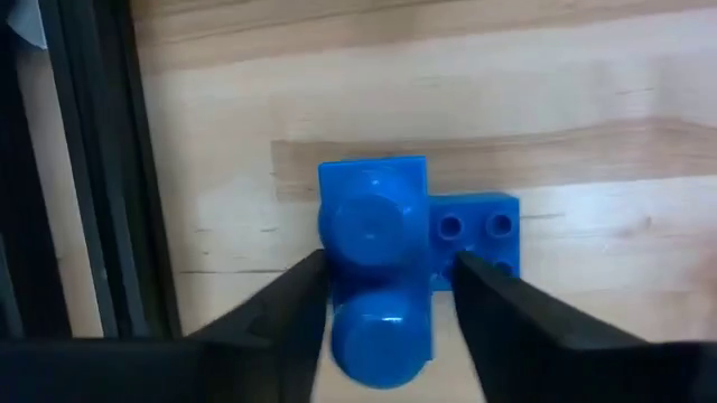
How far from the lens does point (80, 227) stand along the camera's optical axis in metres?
0.150

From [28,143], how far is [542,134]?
0.654ft

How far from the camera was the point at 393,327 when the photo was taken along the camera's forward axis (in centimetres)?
9.1

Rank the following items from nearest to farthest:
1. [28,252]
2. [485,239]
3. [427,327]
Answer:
[427,327] → [485,239] → [28,252]

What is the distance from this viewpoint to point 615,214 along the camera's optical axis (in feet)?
0.444

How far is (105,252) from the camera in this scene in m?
0.133

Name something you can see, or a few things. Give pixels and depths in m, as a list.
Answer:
- smaller blue block [476, 230]: 0.123 m
- large blue block [375, 263]: 0.092 m
- black frame rail [101, 168]: 0.132 m

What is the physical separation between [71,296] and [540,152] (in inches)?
7.96

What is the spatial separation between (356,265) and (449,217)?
44 millimetres

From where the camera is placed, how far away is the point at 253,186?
0.148m

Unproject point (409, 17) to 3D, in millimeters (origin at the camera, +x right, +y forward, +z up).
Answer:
(18, 132, 69)

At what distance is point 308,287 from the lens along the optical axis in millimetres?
79

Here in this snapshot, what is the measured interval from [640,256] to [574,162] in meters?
0.045

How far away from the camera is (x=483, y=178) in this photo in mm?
138

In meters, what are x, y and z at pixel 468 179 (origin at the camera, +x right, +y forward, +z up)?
(0.041, 0.139, 0.010)

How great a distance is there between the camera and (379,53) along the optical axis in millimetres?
135

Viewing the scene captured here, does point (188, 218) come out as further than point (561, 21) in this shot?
Yes
